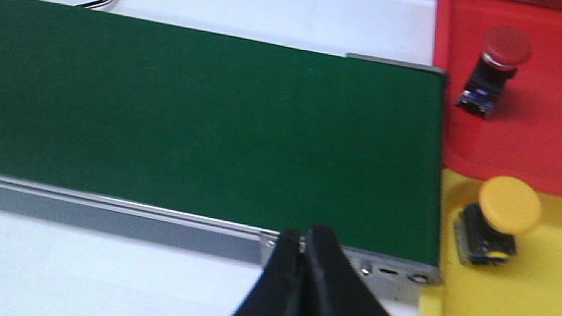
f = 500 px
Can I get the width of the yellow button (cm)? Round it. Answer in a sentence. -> In reality, the yellow button is 4 centimeters wide.
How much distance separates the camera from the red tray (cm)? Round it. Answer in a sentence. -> The estimated depth of the red tray from the camera is 44 centimeters.
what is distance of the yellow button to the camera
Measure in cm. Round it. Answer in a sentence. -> The yellow button is at a depth of 32 centimeters.
